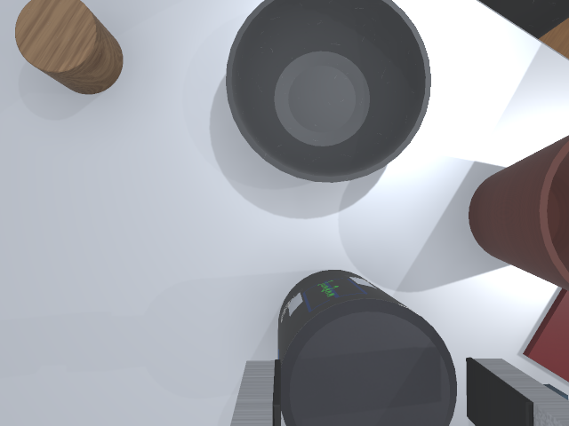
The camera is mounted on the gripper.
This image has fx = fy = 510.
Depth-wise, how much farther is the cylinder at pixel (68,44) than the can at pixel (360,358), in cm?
7.7 centimetres
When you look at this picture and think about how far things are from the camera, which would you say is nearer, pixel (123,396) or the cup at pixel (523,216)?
The cup at pixel (523,216)
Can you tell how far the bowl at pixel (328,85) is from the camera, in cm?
30.2 centimetres
